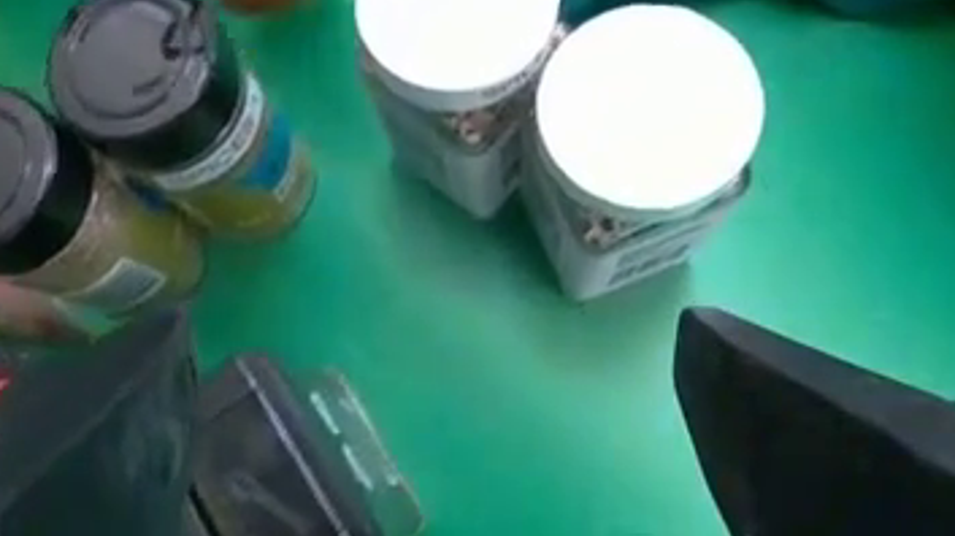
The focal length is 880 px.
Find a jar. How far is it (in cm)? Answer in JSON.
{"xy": [461, 33], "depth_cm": 19.5}
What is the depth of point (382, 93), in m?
0.227
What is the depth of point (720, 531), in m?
0.253
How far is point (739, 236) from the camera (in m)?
0.276
